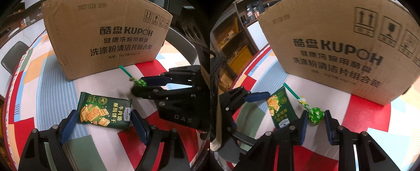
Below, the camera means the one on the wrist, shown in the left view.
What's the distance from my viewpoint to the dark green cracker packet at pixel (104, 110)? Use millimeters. approx. 114 millimeters
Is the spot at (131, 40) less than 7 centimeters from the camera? no
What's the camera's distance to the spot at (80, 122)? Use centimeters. approx. 11.1 centimeters
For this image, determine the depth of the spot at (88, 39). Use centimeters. approx. 9.3 centimeters
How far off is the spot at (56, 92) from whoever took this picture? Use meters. approx. 0.140 meters
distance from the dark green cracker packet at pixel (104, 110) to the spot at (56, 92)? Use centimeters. approx. 10.1 centimeters
